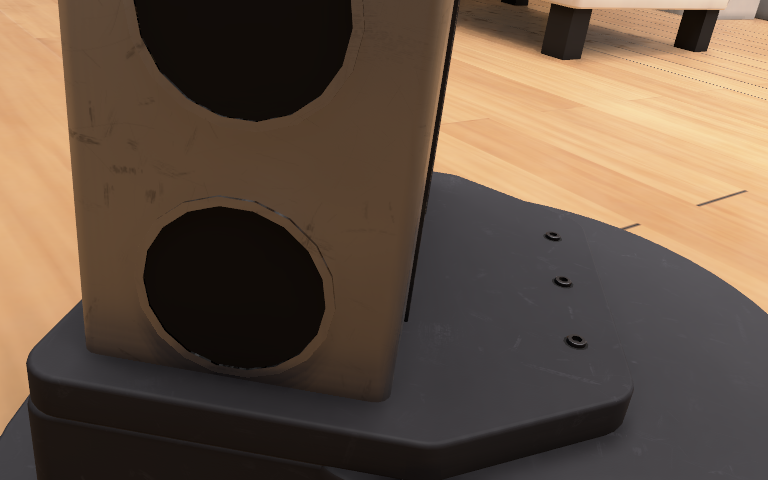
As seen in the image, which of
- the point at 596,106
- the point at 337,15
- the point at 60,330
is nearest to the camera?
the point at 337,15

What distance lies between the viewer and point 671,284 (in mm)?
374

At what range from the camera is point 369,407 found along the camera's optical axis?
9.13 inches

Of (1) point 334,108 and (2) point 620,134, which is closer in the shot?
(1) point 334,108

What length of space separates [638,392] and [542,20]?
2140 mm

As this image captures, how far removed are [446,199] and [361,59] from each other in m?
0.219

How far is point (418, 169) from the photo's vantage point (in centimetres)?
19.9

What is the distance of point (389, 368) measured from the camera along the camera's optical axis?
0.230 metres

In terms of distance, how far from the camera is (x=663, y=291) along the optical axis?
36.6 cm

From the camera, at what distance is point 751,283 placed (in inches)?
27.95

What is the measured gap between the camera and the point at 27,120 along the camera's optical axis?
2.885ft

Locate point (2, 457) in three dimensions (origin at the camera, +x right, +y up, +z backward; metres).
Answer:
(-0.182, -0.104, -0.336)

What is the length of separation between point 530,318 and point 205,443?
0.140 m

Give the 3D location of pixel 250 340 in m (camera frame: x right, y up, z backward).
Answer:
(-0.043, -0.033, -0.229)

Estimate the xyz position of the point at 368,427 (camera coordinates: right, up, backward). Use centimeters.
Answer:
(-0.5, -5.9, -22.3)

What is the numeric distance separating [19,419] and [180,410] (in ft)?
0.605

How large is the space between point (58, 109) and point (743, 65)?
68.91 inches

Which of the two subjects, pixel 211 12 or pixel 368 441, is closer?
pixel 211 12

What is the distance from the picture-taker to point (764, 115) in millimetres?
1402

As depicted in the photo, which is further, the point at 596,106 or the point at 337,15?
the point at 596,106

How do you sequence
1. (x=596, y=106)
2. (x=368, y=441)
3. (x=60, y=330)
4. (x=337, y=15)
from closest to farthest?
(x=337, y=15) < (x=368, y=441) < (x=60, y=330) < (x=596, y=106)

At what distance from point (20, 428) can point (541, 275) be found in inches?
10.58

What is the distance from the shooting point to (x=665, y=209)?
0.868 m
